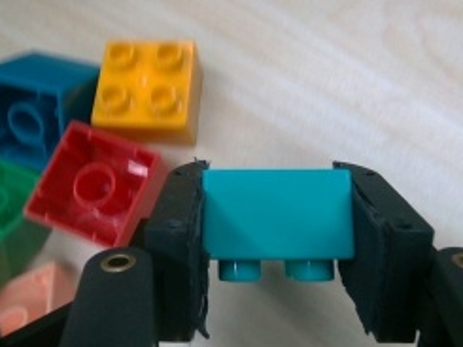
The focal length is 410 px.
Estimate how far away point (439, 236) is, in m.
0.132
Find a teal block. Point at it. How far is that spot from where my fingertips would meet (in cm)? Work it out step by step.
Where the fingertips would meet: pixel (267, 199), depth: about 11.2 cm
Teal block: pixel (276, 210), depth: about 8.7 cm
Ahead = object depth - fingertip depth = 8.7 - 11.2 = -2.5 cm
Right of the fingertips: about 0.0 cm
Down from the fingertips: about 0.1 cm
Straight-line distance = sqrt(ahead^2 + right^2 + down^2) = sqrt((-2.5)^2 + 0.0^2 + 0.1^2) = 2.5 cm
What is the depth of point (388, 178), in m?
0.139
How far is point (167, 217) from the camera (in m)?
0.075
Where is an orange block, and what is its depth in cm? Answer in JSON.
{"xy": [40, 291], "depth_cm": 12.6}
